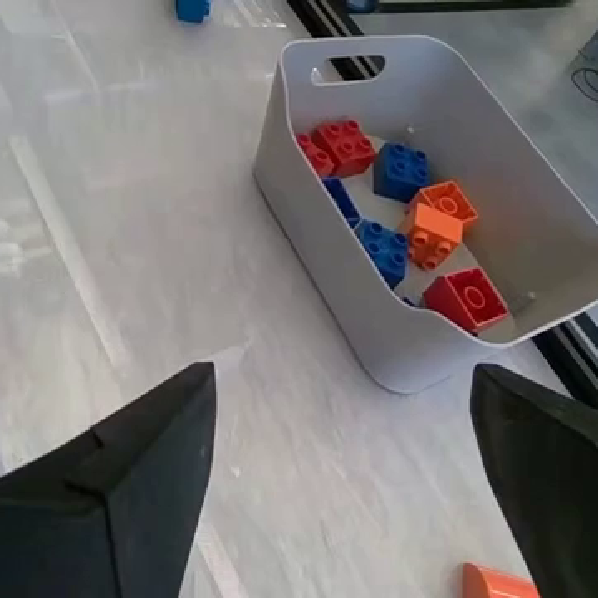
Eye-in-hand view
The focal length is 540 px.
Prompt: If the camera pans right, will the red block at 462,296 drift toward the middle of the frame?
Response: Yes

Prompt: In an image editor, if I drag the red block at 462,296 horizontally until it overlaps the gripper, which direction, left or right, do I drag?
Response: Left

